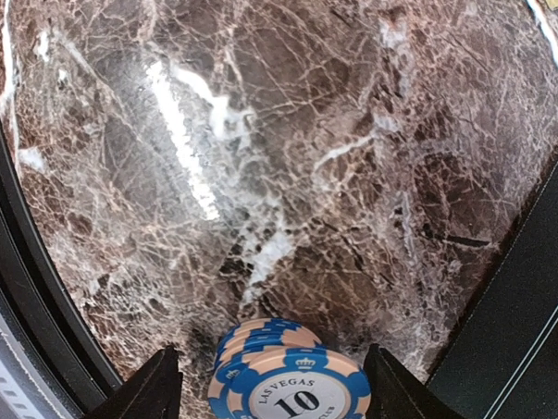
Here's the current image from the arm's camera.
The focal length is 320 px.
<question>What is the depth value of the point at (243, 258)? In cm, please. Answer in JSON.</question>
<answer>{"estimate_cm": 9.4}</answer>
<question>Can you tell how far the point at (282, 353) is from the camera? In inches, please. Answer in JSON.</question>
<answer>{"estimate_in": 2.8}</answer>
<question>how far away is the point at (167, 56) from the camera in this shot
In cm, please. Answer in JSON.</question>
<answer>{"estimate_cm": 8.0}</answer>
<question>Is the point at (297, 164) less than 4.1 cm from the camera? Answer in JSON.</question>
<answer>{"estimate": false}</answer>
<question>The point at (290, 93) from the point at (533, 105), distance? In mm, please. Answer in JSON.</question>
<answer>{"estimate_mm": 81}</answer>
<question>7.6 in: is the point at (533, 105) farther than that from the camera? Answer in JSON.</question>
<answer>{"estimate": false}</answer>
